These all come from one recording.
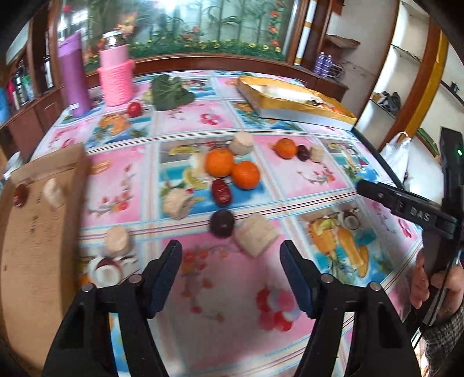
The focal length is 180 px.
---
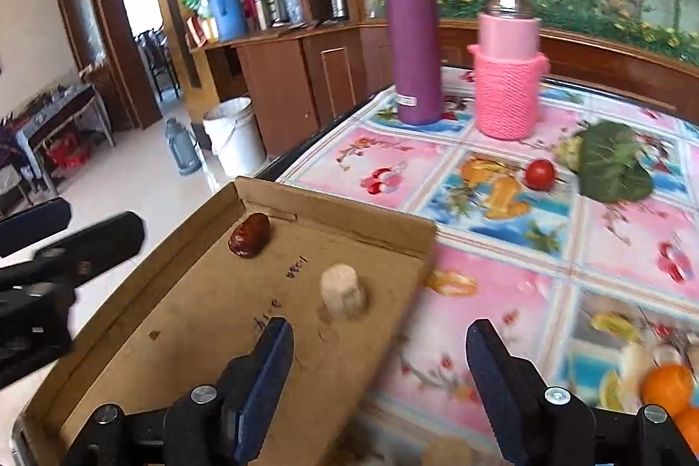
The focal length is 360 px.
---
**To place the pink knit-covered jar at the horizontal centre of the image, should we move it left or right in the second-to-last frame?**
Right

